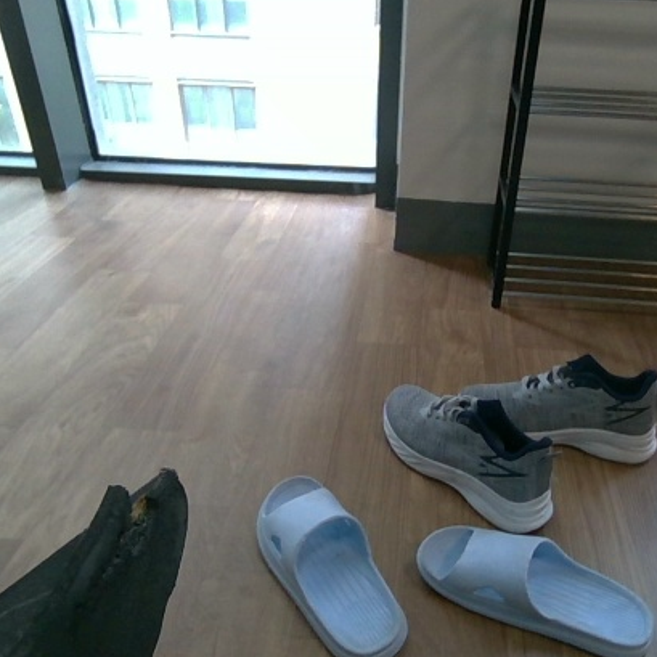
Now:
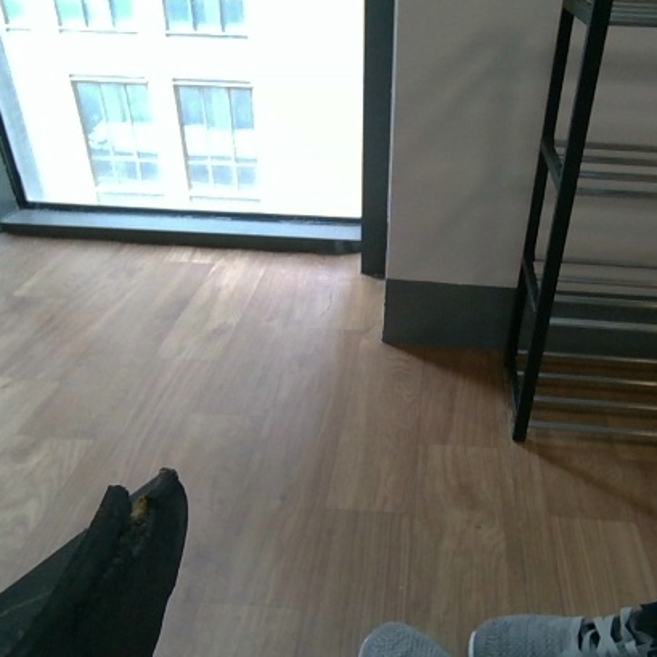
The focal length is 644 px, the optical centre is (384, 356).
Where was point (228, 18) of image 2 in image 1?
[232, 18]
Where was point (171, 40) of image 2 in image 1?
[175, 40]
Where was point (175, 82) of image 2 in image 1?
[179, 81]
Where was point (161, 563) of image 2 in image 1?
on the gripper
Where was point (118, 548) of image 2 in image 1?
on the gripper
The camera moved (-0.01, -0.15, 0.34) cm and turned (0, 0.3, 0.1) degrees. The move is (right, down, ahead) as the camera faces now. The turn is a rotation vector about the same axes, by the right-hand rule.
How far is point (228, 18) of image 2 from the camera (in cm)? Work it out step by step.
In image 1: (232, 18)
Lens distortion: small
With the camera's turn undone = (232, 18) rotated by (0, -0.3, -0.1) degrees = (228, 18)
Disparity in x = 228 - 228 = 0 px, too small to triangulate
Depth ≈ 135.8 cm
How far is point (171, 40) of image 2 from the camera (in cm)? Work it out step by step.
In image 1: (175, 40)
Lens distortion: small
With the camera's turn undone = (175, 40) rotated by (0, -0.3, -0.1) degrees = (171, 40)
Disparity in x = 171 - 171 = 0 px, too small to triangulate
Depth ≈ 139.2 cm
